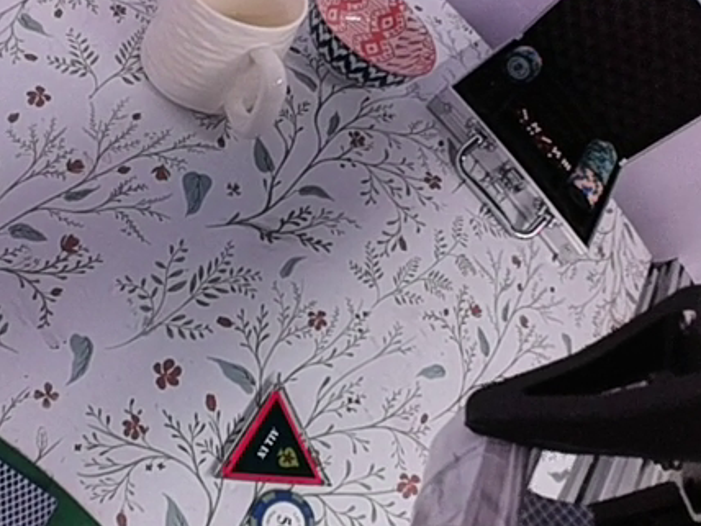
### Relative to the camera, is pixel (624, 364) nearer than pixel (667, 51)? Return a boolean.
true

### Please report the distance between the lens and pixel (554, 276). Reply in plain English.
Roughly 507 mm.

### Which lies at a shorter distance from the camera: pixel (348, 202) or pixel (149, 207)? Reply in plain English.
I'd say pixel (149, 207).

